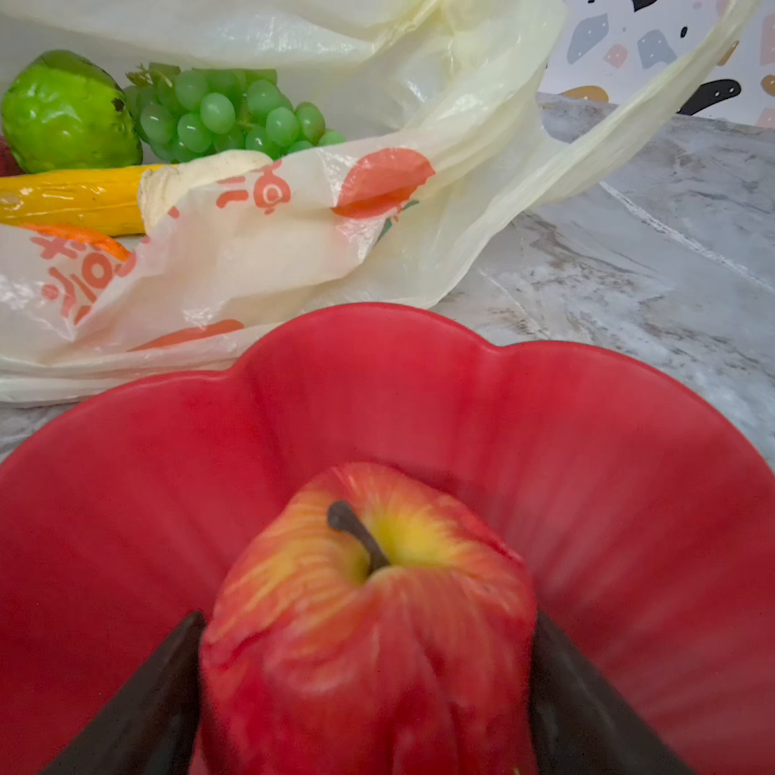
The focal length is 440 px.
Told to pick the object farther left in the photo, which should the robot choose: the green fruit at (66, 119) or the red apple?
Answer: the green fruit
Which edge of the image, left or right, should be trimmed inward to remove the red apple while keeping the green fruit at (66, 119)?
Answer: right
